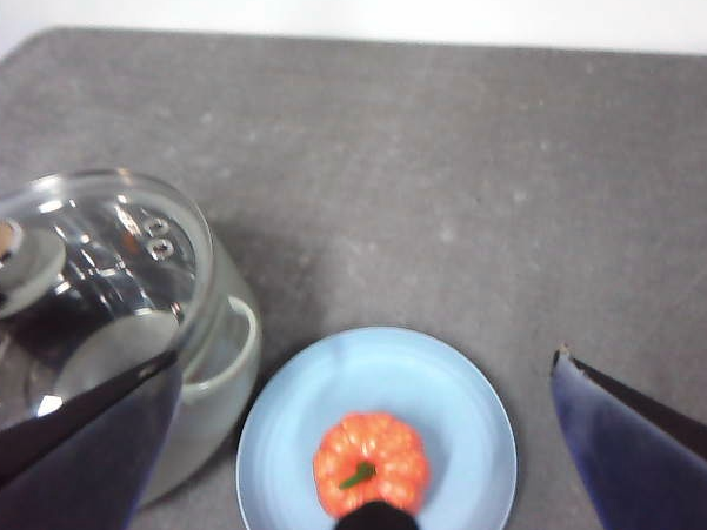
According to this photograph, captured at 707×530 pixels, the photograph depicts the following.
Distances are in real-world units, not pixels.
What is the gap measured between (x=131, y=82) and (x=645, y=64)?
2.232 feet

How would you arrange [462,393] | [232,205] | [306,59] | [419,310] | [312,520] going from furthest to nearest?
[306,59] → [232,205] → [419,310] → [462,393] → [312,520]

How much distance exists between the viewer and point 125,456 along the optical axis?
104mm

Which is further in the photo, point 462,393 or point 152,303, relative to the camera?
point 152,303

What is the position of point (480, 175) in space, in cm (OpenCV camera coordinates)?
(13.5, -9.5, 56.0)

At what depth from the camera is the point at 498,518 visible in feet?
1.144

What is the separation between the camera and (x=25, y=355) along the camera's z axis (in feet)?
1.446

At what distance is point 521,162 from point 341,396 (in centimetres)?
31.6

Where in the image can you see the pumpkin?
[371,458]

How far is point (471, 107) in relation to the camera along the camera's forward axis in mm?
631

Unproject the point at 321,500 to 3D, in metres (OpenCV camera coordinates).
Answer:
(-0.020, 0.152, 0.346)

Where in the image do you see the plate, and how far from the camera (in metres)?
(453, 417), 0.407 metres

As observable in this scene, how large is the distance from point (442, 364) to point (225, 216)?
29.1 centimetres

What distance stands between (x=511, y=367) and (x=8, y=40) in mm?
967

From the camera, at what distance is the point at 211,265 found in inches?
14.10

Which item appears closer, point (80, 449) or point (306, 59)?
point (80, 449)

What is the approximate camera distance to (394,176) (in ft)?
1.894

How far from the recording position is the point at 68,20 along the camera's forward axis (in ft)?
2.948

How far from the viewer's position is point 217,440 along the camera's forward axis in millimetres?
391
